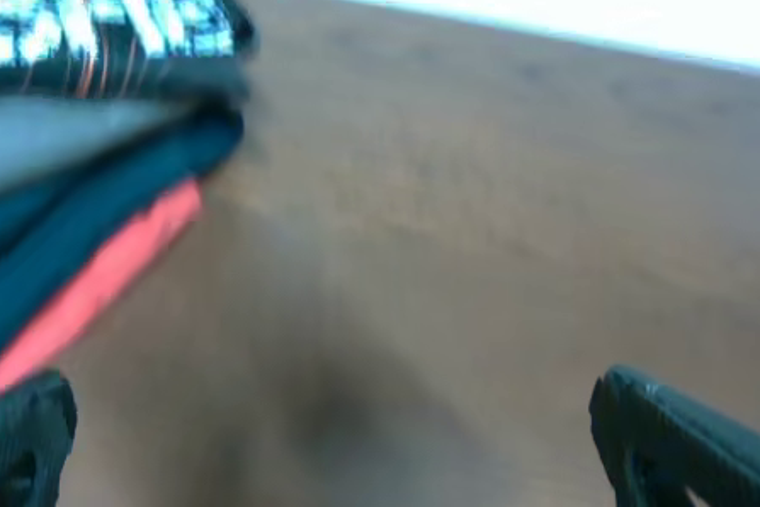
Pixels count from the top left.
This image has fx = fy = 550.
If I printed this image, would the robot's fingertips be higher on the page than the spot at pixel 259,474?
Yes.
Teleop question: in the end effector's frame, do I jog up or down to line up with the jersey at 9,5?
Up.
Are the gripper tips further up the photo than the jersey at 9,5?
No.
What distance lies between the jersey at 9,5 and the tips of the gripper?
24.8 centimetres.
